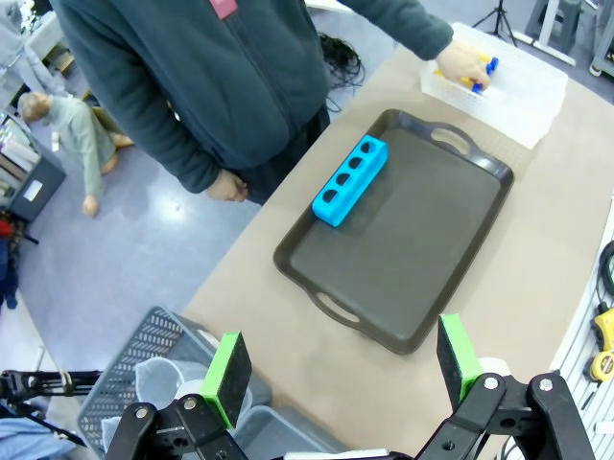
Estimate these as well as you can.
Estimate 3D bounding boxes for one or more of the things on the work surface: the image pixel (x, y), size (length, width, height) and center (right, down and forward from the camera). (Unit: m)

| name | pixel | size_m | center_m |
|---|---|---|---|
| dark brown serving tray | [387, 274] | [0.421, 0.286, 0.017] | [0.168, -0.026, 0.590] |

